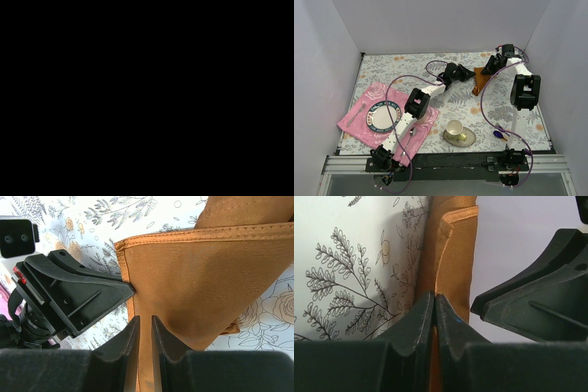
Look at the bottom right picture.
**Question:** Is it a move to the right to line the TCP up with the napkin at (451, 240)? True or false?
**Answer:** True

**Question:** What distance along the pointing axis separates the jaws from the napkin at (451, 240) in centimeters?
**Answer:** 4.1 cm

